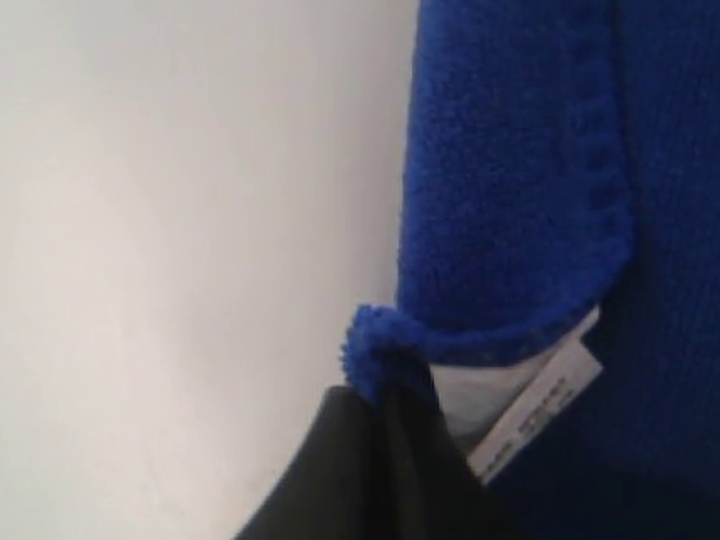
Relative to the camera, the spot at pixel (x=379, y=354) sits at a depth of 0.12 meters.
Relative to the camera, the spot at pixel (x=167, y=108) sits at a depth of 0.15 meters.
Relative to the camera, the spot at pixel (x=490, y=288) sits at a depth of 0.12 meters.
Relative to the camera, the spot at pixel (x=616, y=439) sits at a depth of 0.13 meters.
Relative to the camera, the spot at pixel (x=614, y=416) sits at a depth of 0.13 meters.
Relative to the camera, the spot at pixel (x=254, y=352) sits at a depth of 0.16 meters.
